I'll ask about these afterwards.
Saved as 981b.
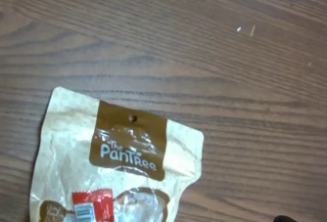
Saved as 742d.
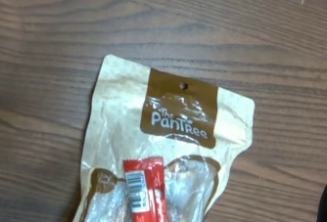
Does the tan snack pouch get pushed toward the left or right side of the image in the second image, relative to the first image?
right

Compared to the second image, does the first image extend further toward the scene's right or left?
right

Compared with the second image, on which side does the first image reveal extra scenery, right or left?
right

